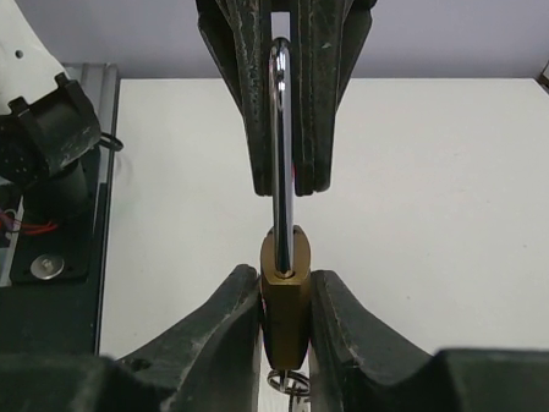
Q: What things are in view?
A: Padlock, metal ring, black gripper fingers, white surface, robot parts
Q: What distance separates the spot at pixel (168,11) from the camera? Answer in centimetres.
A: 69cm
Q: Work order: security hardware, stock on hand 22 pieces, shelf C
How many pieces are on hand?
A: 22 pieces
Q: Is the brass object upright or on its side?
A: It is upright, with its metal loop at the top.
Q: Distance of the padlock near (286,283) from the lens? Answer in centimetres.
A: 11cm
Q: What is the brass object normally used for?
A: It is used to lock things such as doors, gates or lockers.
